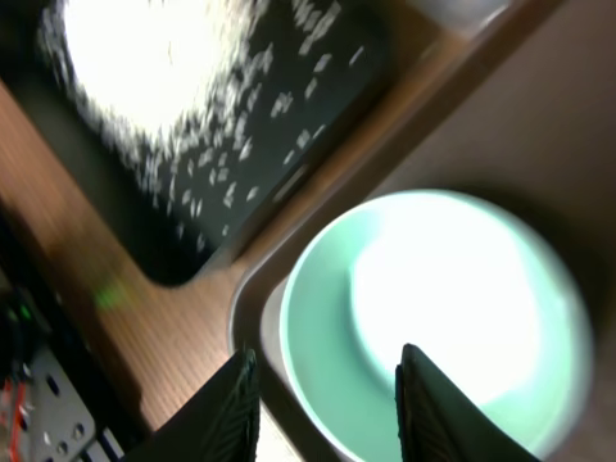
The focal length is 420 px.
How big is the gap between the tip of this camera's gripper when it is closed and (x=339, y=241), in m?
0.104

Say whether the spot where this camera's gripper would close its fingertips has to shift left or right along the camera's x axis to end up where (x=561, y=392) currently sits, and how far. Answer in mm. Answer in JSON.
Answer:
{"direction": "right", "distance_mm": 92}

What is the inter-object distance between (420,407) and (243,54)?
0.785ft

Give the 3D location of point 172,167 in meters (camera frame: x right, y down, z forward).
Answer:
(-0.088, -0.041, 0.274)

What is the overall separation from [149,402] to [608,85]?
317 millimetres

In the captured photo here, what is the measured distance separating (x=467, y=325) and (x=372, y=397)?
0.060m

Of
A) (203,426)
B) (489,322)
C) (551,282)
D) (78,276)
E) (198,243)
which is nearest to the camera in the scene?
(203,426)

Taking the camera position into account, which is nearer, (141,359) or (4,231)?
(141,359)

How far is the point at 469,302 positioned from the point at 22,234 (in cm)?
33.1

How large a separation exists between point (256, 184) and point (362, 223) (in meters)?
0.087

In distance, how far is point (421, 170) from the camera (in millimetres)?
214

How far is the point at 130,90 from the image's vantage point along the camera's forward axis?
11.34 inches

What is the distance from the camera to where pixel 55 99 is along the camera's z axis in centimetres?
31.3

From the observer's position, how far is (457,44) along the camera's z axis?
20.8 centimetres

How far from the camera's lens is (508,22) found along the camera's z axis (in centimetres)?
19.4

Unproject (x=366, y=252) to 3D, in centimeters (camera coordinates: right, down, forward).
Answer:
(3.0, 1.1, 21.6)

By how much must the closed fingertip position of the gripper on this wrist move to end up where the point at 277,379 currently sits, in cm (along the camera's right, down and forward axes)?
(-2.0, 5.1, 14.6)

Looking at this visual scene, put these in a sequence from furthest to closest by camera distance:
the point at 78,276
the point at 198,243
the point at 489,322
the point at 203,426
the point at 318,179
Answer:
the point at 78,276
the point at 198,243
the point at 318,179
the point at 489,322
the point at 203,426

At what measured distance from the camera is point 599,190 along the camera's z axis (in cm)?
18.5

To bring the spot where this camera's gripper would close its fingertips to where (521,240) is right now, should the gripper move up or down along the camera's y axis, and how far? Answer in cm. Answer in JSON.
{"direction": "up", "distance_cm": 3.1}

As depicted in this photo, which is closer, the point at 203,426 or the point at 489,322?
the point at 203,426

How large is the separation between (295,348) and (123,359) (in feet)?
0.521

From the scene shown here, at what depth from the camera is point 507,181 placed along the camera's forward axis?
0.199 metres

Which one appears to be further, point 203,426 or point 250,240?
point 250,240

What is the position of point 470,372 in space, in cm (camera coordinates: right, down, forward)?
(7.9, 6.9, 20.0)

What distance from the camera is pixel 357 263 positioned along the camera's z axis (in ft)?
0.718

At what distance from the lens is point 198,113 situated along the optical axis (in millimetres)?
267
